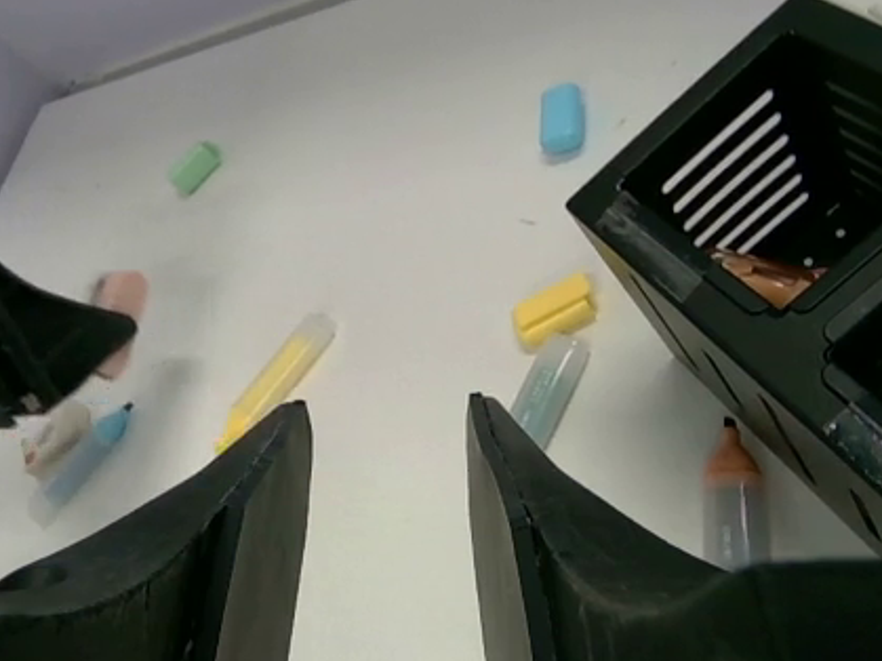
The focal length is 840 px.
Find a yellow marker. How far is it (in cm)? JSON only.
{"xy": [308, 344], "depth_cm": 50.0}
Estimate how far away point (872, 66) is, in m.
0.245
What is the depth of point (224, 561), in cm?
8.4
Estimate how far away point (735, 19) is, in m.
0.450
